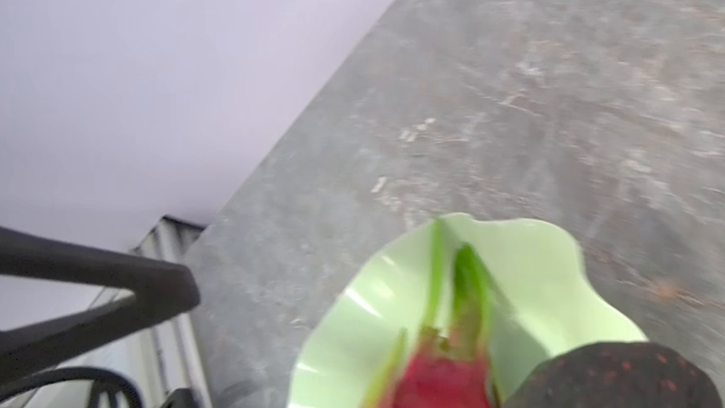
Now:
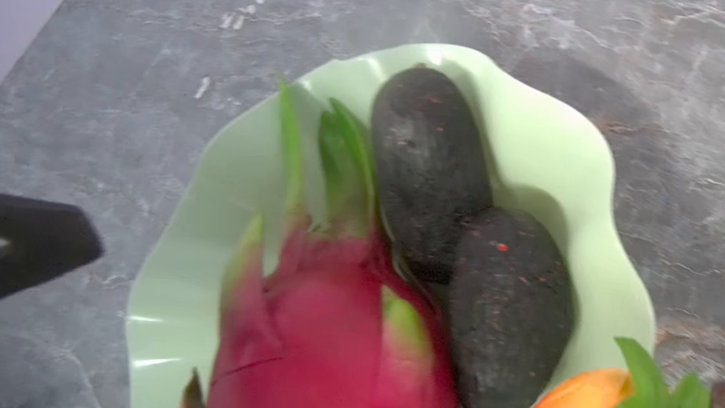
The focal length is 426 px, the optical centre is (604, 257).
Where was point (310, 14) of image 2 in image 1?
[460, 139]
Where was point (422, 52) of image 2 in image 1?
[526, 226]
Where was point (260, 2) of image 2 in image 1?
[429, 122]
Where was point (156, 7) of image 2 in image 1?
[362, 115]
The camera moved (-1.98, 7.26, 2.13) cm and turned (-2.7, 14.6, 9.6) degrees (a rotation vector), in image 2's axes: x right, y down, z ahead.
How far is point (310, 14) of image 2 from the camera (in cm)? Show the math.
Match in image 1: (460, 139)
Lens distortion: small, but non-square pixels can throw off triangulation
Depth by eye ≈ 28.3 cm
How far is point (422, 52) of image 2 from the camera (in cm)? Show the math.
Match in image 1: (526, 226)
Lens distortion: small, but non-square pixels can throw off triangulation
Depth by eye ≈ 19.0 cm
